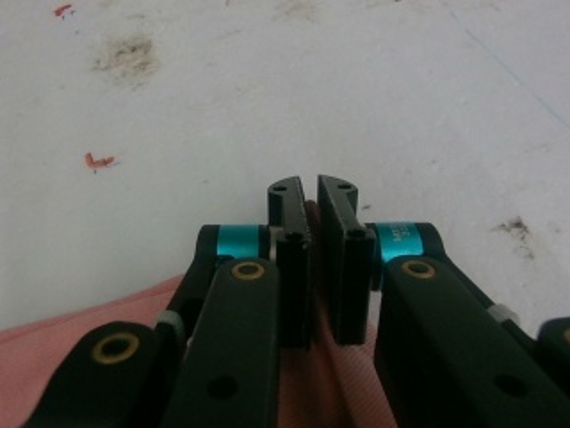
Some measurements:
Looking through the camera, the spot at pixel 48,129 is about 14 centimeters away.
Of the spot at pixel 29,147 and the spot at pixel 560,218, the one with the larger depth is the spot at pixel 29,147.
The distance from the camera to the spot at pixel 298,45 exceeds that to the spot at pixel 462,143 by 3 centimeters.
